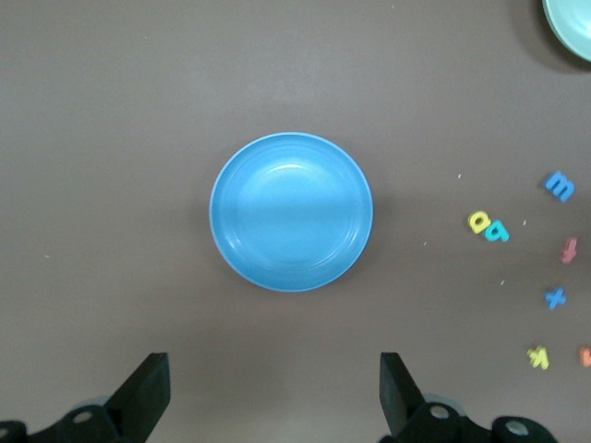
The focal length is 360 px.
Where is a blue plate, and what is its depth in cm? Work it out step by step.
Pixel: (292, 208)
Opposite edges: (210, 212), (372, 212)
Size in pixels = 372 - 210 = 162 px
Real size ≈ 19.6 cm
Distance from the camera = focal length × real size / size in pixels = 360 × 19.6 / 162 = 43.6 cm
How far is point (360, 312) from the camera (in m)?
0.492
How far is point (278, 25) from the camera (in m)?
0.407
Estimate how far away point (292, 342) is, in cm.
49.9
